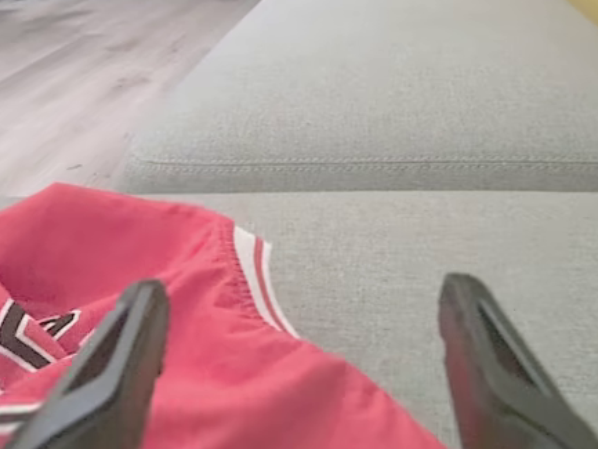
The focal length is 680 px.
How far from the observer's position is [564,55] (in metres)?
0.740

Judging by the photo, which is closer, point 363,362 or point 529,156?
point 363,362

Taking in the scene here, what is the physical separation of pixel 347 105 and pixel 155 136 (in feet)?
0.599

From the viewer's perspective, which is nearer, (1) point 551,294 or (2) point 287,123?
(1) point 551,294

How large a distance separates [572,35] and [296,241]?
624 millimetres

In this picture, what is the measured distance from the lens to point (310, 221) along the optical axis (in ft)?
1.263

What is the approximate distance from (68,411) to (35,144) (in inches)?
67.27

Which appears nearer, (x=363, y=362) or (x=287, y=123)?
(x=363, y=362)

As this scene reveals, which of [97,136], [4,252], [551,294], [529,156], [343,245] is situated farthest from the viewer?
[97,136]

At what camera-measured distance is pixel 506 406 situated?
8.1 cm

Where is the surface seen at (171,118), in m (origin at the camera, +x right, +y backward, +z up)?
(-0.124, -0.668, 0.104)

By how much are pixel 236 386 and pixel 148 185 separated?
0.438 metres

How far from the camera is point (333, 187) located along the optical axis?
1.924ft

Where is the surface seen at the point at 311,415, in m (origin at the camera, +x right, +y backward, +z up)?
(0.003, -0.183, -0.052)

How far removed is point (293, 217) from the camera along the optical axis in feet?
1.295

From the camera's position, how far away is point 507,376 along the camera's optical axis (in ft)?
0.281

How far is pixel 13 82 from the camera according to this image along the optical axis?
2.215m

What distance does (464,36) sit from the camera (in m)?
0.791

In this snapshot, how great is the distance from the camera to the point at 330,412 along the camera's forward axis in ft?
0.604

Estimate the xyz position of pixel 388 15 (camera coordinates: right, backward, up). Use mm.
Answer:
(122, -931, 283)

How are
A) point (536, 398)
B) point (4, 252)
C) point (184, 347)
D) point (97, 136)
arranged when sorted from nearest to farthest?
1. point (536, 398)
2. point (184, 347)
3. point (4, 252)
4. point (97, 136)

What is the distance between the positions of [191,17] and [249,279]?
2965 mm

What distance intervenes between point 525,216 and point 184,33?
2.494 meters
